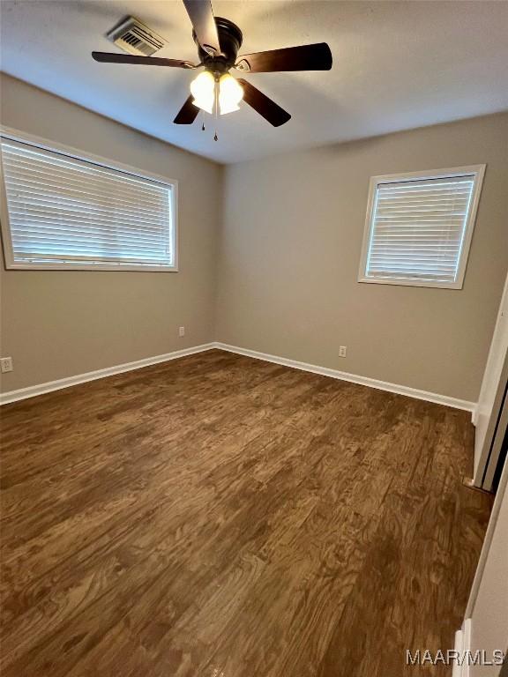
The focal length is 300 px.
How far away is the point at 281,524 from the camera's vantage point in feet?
5.08

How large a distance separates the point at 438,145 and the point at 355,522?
3.22 m

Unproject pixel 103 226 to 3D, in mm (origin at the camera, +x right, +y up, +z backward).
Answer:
(-1559, 1166, -3123)

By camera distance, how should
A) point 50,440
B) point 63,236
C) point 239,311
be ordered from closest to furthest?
point 50,440 → point 63,236 → point 239,311

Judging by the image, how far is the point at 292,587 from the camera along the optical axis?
1244 millimetres

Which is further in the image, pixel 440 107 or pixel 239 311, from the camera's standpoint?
pixel 239 311

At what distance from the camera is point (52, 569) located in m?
1.27

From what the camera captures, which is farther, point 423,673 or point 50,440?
point 50,440

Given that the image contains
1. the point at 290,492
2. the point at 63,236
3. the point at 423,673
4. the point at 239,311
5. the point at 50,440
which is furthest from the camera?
the point at 239,311

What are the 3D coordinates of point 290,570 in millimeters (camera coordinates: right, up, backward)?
(160, -1013, -1313)

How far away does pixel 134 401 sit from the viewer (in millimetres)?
2816

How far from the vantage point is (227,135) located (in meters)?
3.11

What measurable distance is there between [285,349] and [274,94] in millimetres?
2669

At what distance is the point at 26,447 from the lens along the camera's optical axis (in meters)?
2.06

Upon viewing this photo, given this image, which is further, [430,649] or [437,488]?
[437,488]

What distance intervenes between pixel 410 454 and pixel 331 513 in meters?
0.92

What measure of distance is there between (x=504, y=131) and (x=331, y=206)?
1537 mm

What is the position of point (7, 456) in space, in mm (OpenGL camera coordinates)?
(-1598, -763, -1952)

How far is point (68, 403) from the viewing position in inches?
107

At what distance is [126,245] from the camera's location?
11.1 ft

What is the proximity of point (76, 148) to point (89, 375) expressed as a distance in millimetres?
2192

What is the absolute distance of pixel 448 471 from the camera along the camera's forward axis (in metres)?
2.03

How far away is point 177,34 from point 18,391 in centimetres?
298
